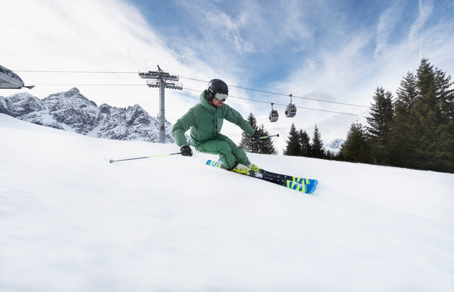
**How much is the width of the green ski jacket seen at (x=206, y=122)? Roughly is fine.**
63 centimeters

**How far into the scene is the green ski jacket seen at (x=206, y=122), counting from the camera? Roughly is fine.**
274 centimeters

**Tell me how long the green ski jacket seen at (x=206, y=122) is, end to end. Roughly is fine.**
94 centimeters

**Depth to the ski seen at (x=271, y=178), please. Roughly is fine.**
267 centimeters

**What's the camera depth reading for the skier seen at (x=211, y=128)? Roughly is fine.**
278 centimeters

